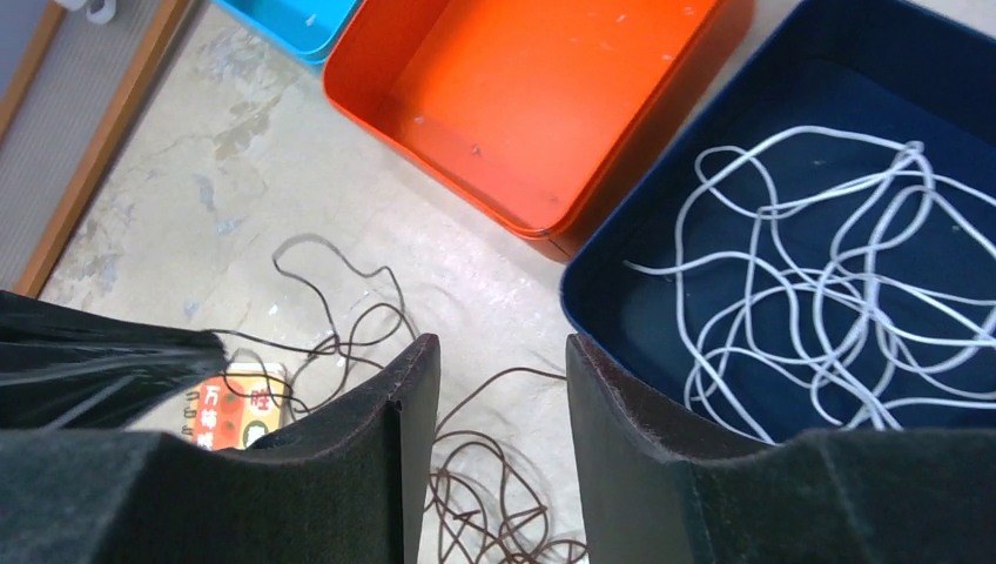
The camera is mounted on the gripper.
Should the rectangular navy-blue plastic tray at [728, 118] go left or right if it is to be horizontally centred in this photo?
Left
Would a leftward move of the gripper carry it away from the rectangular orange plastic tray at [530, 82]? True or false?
True
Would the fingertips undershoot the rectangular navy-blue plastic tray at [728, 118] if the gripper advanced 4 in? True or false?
True
